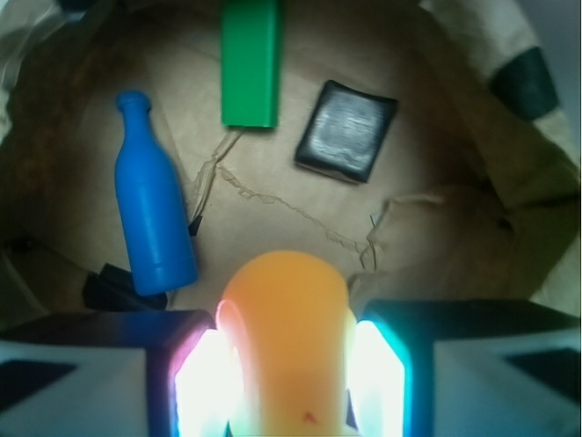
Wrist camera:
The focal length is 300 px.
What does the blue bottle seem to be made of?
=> It seems to be made of plastic.
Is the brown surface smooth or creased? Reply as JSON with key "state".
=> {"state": "creased"}
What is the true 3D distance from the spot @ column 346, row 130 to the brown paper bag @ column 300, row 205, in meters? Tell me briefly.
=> 0.052 m or so.
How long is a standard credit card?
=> About 8.6 cm
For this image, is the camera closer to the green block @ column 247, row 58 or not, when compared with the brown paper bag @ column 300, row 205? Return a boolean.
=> true
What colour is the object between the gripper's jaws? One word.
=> Orange
